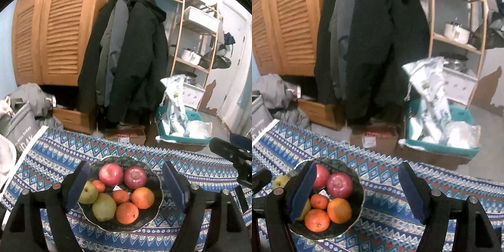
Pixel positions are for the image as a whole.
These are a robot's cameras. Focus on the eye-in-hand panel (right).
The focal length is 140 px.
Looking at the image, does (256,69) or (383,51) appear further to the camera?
(256,69)

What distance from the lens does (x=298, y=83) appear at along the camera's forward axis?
36.00 inches

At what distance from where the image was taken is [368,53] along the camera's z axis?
462 mm

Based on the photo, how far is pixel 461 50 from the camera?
733 mm

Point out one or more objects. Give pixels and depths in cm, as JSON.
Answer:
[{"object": "bowl", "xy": [357, 200], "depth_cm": 31.5}]

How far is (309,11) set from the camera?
0.442m

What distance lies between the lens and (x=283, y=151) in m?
0.428

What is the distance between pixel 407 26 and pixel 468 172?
3.090 ft

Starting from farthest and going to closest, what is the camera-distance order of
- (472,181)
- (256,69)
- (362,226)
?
(256,69)
(472,181)
(362,226)

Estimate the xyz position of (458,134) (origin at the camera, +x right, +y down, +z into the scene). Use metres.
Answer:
(0.353, 0.036, 0.541)

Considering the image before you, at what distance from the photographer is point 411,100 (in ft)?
2.143

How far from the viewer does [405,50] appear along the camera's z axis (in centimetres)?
49.9

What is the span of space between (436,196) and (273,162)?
0.525m

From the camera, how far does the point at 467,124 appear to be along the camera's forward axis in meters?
0.505

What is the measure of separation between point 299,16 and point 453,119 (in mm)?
969

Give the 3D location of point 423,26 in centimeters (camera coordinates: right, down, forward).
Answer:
(25.2, -49.9, 56.3)

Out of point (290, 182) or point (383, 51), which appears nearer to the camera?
point (290, 182)

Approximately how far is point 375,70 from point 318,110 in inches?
22.10
